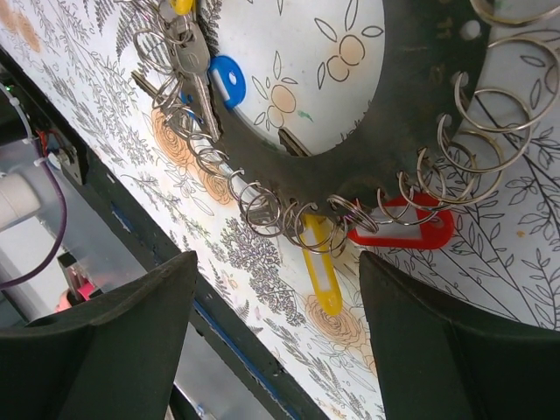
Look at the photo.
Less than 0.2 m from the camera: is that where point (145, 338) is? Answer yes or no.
Yes
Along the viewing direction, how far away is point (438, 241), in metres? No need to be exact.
About 0.12 m
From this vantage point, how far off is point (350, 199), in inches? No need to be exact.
About 5 in
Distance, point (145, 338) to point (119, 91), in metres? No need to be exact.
About 0.19 m
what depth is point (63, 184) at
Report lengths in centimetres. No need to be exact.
About 45 cm
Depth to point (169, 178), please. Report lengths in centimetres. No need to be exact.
About 24 cm
